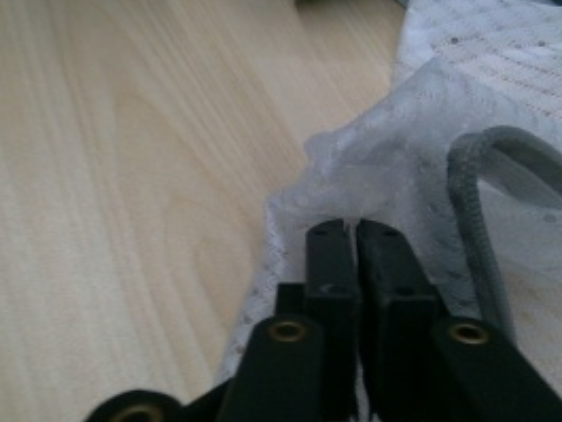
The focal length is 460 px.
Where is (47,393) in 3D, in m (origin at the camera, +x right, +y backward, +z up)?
(-0.053, -0.106, -0.042)

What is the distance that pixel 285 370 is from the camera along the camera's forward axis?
0.06 m

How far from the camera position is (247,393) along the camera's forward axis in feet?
0.18

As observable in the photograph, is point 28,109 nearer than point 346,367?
No

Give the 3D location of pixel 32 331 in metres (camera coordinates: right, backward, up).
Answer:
(-0.059, -0.112, -0.029)

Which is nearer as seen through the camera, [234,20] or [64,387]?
[64,387]

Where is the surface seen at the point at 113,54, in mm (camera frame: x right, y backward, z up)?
(-50, -142, 47)

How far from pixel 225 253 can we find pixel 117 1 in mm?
92

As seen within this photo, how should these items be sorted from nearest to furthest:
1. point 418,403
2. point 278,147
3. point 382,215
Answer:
1. point 418,403
2. point 382,215
3. point 278,147

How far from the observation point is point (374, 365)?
7.4 centimetres

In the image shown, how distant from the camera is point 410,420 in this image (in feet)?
0.24

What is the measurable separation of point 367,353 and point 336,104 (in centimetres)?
7.9

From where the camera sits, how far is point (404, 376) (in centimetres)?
7.2

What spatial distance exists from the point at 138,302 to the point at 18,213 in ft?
0.14

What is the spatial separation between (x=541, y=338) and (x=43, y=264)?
12.4 centimetres

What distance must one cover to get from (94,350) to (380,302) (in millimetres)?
73

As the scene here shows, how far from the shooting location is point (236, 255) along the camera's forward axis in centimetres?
11.7

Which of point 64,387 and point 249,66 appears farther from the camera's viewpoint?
point 249,66

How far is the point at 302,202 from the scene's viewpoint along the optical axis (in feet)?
0.33

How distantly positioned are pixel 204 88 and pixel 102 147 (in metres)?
0.03

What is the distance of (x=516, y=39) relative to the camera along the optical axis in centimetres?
13.8

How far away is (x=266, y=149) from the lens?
0.13 m

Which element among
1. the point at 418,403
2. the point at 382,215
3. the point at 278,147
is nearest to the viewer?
the point at 418,403
